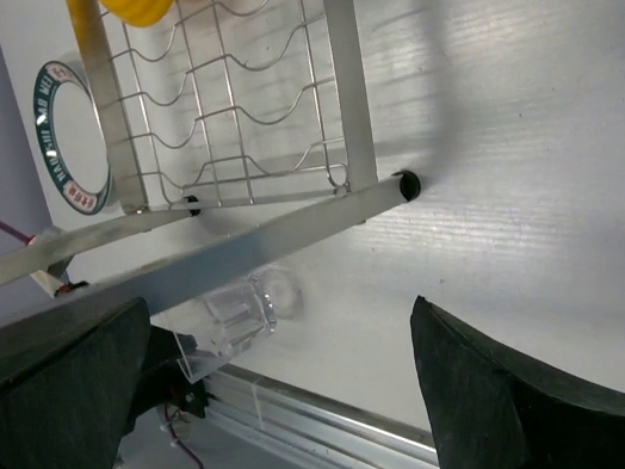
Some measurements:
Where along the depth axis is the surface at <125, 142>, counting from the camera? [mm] 481
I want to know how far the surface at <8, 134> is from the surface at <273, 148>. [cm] 59.8
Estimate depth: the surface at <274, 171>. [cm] 41.8
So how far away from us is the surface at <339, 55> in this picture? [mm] 272
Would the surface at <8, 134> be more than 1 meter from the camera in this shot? no
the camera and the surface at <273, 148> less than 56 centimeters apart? yes
